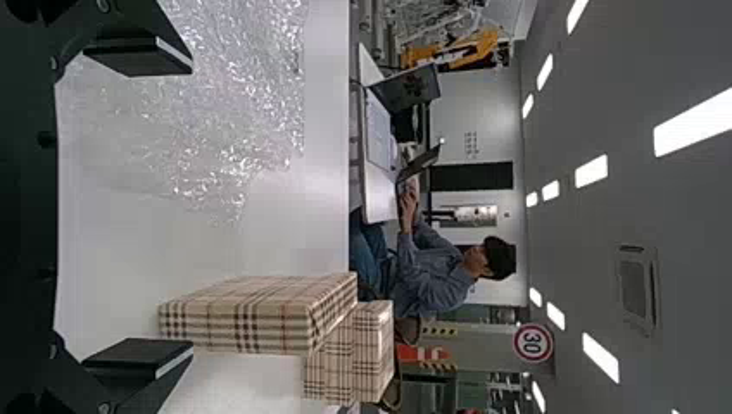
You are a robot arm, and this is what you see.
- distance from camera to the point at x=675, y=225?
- 2.98 metres.
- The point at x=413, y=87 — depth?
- 1.33 metres.
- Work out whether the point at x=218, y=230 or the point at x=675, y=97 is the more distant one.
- The point at x=675, y=97.
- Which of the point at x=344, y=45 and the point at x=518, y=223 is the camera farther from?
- The point at x=518, y=223.
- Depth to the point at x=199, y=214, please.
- 0.28 metres.
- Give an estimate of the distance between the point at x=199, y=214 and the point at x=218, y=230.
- 0.03 metres.
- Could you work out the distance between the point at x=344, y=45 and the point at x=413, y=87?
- 0.71 metres.
